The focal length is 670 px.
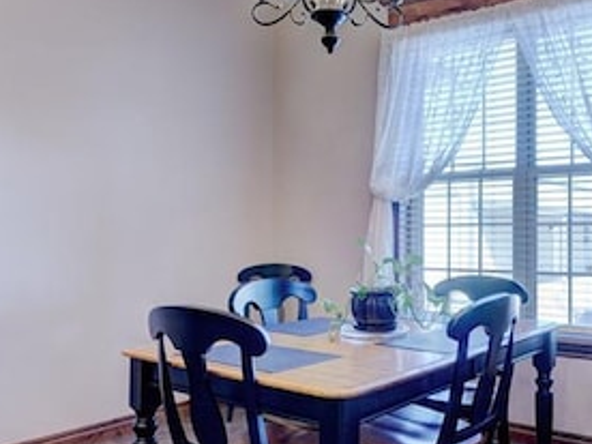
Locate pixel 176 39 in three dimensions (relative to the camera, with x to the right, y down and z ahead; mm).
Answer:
(-692, -1099, 4216)

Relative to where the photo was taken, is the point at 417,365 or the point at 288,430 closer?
the point at 417,365

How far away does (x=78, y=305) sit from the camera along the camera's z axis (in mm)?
3750

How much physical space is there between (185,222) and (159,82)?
2.76ft

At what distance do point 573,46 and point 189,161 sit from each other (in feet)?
7.69

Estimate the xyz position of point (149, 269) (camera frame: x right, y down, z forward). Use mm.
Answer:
(-834, 281, 4066)

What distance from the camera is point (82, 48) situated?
12.4 feet

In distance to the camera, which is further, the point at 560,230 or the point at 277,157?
the point at 277,157

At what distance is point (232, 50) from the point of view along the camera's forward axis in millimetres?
4511

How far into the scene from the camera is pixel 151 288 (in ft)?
13.4

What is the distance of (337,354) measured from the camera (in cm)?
223

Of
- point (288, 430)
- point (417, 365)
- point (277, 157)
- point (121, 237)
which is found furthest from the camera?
point (277, 157)

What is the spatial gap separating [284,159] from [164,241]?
3.40 ft

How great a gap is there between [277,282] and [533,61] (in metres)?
1.71

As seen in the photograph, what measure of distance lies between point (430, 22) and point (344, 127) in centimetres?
87

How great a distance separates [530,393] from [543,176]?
45.5 inches

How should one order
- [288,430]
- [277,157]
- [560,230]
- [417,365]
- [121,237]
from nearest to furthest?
[417,365] → [288,430] → [560,230] → [121,237] → [277,157]

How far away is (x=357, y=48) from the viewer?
4.22 m

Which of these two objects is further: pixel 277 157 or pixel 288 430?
pixel 277 157

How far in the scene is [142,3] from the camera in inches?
160

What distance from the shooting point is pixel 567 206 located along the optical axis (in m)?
3.31

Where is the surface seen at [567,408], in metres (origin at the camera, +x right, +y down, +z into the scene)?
(1.40, 0.96, 3.24)

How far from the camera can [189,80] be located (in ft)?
14.0
